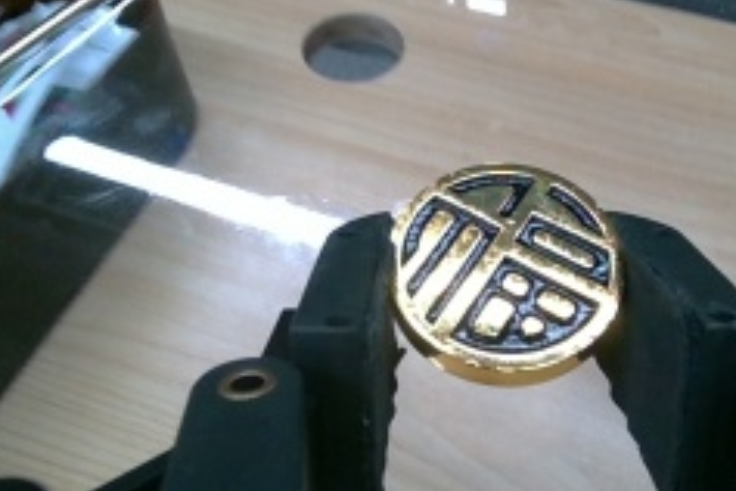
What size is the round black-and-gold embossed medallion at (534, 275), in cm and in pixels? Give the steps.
Actual size ~ 3.0 cm
Endpoints: (395, 275), (619, 275)
Size in the image = 619 - 395 = 224 px
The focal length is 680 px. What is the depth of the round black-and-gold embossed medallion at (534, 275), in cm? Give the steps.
Depth = focal length * actual size / size in the image = 680 * 3.0 / 224 = 9.1 cm
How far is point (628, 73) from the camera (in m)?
0.329
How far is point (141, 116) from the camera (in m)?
0.266
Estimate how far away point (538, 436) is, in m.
0.227
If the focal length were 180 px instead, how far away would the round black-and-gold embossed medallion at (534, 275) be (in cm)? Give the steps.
Depth = focal length * actual size / size in the image = 180 * 3.0 / 224 = 2.4 cm
